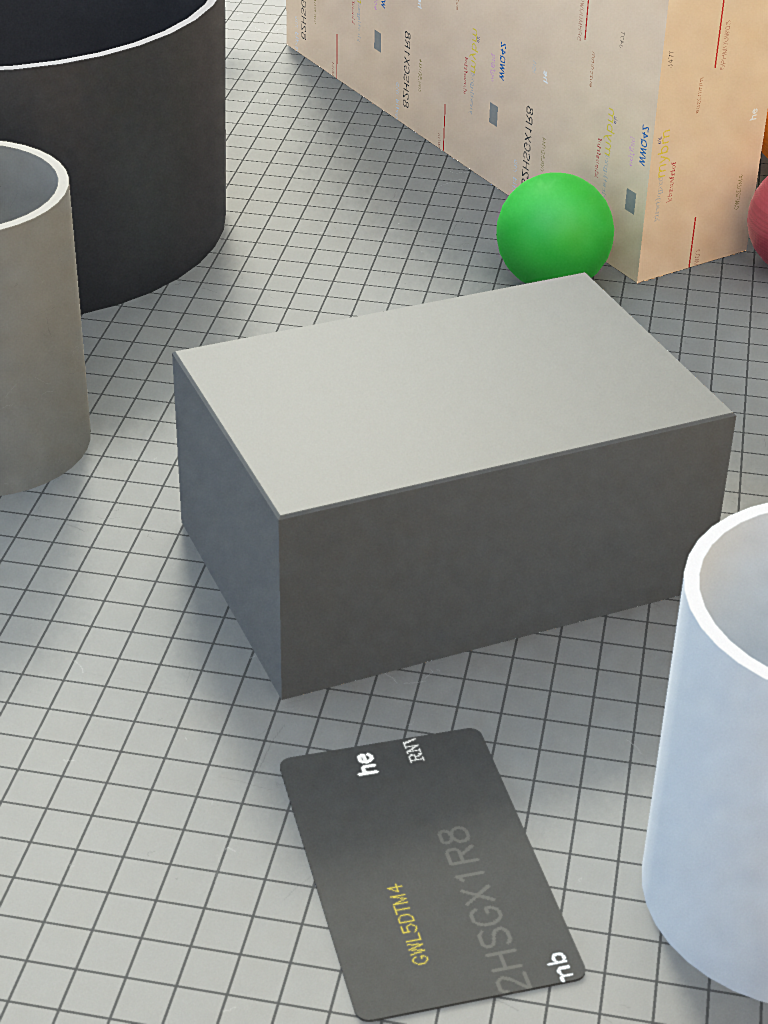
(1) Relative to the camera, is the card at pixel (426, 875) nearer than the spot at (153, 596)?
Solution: Yes
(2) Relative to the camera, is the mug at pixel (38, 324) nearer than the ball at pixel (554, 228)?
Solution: Yes
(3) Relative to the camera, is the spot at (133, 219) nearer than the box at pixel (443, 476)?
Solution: No
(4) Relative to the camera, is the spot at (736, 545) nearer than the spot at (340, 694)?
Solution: Yes
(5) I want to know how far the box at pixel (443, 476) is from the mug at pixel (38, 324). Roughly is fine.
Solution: Approximately 144 mm
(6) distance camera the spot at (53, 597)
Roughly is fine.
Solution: Approximately 526 mm
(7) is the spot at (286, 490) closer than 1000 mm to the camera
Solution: Yes
